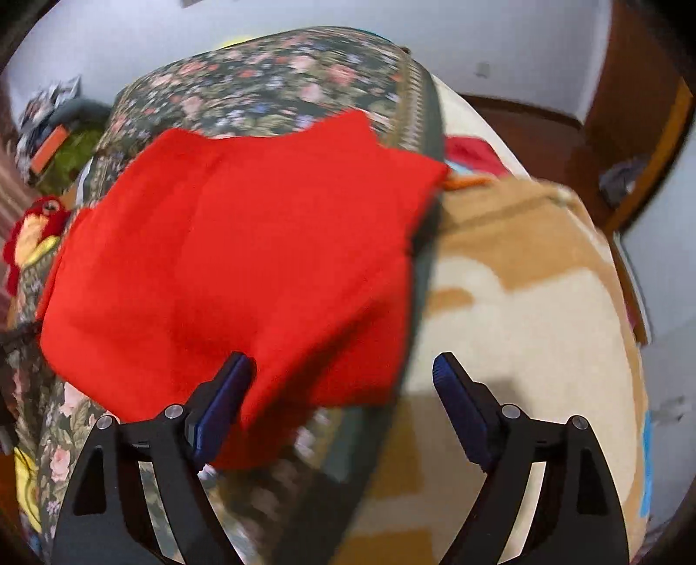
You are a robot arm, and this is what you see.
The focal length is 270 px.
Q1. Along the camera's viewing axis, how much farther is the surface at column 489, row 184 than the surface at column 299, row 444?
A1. In this image, the surface at column 489, row 184 is behind the surface at column 299, row 444 by roughly 0.074 meters.

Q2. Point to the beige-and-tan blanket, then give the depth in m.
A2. column 535, row 313, 0.130 meters

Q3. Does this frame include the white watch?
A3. No.

